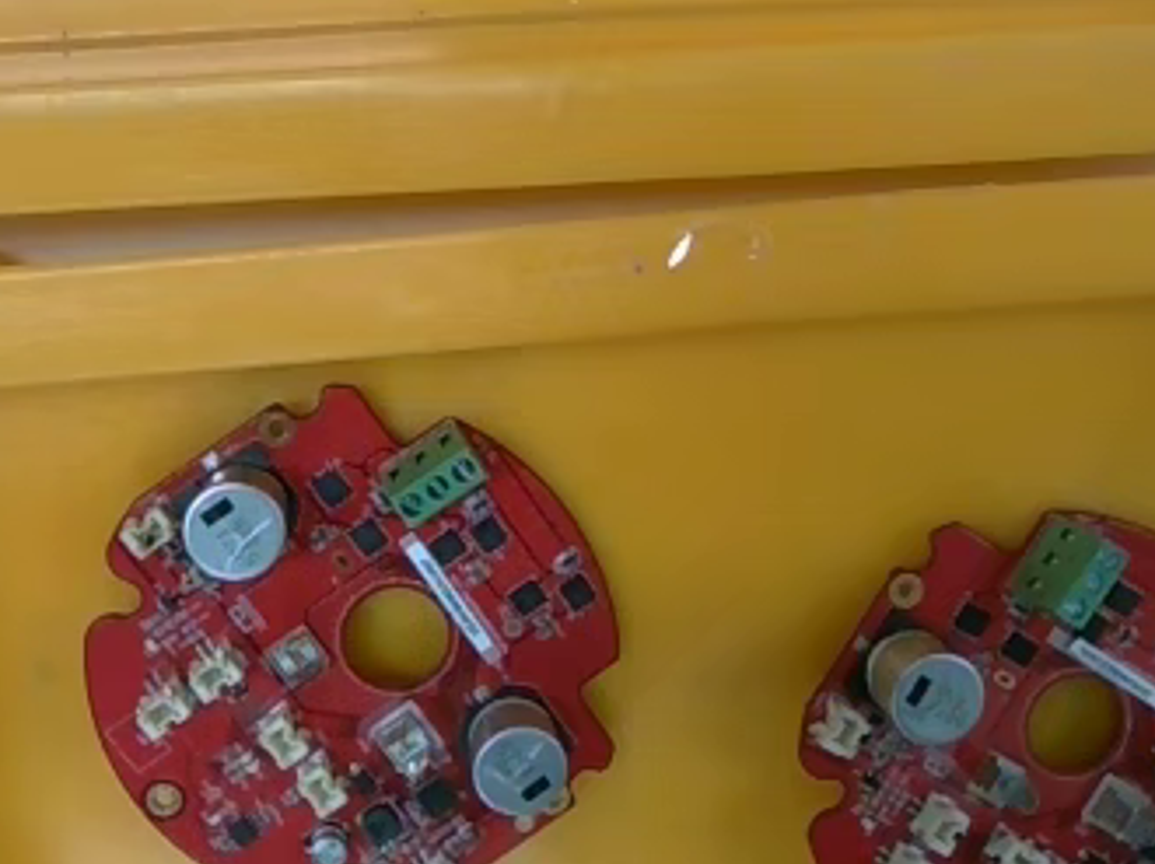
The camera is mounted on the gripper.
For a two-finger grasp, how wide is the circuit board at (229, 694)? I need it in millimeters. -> To fit around the circuit board at (229, 694), the fingers should spread 92 mm.
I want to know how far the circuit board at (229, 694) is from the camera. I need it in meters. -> The camera sees the circuit board at (229, 694) at a depth of 0.238 m.
